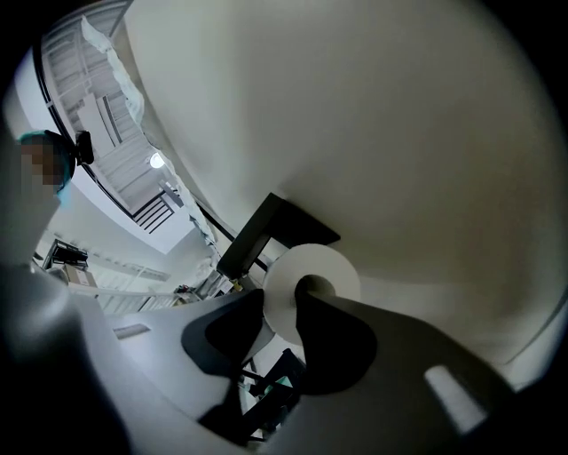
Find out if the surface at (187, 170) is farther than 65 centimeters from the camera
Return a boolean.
False
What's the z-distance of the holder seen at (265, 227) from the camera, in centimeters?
13.4 centimeters
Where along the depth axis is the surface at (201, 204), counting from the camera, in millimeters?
732 millimeters
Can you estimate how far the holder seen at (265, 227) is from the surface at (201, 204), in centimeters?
76.5 centimeters
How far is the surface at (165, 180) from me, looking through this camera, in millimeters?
2877 millimeters
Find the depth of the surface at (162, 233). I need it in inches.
84.0 inches
